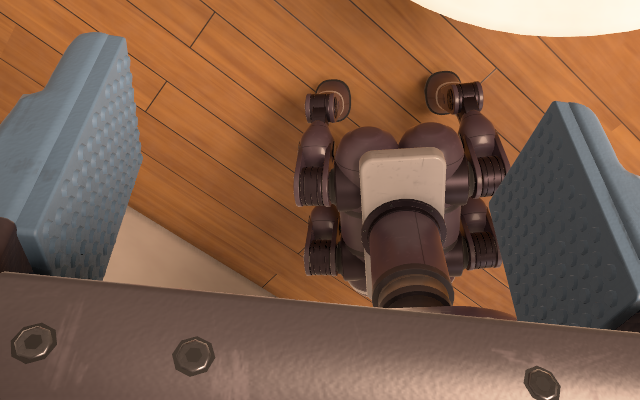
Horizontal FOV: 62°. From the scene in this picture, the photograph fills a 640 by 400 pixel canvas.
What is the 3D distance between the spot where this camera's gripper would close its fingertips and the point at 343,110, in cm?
144.0

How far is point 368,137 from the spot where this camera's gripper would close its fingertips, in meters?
1.077

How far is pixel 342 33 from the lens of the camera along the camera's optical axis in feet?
5.172

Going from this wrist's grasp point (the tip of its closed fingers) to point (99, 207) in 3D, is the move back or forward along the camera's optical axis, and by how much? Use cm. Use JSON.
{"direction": "back", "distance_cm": 2.6}

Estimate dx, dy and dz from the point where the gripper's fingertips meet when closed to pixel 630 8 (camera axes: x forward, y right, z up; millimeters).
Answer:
(659, 460, 269)

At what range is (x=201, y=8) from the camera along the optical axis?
5.096ft

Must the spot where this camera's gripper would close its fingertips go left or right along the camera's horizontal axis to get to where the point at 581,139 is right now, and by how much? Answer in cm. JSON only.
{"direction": "right", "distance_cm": 5.2}

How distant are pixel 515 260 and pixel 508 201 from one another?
0.016m

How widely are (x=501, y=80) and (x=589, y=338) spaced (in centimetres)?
169.5

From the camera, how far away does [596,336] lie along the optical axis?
2.86 inches

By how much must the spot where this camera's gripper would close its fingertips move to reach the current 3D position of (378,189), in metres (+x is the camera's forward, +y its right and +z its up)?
(1.040, 0.126, 0.006)

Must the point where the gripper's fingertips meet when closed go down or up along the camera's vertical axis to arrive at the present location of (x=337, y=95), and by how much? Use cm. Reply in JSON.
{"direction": "up", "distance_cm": 26.9}

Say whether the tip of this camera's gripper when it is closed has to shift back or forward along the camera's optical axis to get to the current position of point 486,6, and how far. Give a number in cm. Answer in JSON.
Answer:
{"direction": "forward", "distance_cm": 66.6}

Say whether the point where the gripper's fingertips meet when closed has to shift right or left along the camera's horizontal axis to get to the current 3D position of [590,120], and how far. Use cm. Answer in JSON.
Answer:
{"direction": "right", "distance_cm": 5.6}

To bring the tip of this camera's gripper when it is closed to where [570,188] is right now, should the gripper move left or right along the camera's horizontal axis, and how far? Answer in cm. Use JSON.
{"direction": "right", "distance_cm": 4.8}

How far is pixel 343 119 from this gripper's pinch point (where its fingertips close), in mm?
1512

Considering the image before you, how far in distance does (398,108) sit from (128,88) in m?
1.635

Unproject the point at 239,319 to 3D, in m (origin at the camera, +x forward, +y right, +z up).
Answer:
(0.066, -0.010, -0.015)

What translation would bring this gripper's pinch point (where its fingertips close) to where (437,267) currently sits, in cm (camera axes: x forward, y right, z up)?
(90.4, 22.7, -14.9)

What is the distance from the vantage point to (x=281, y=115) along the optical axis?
68.24 inches
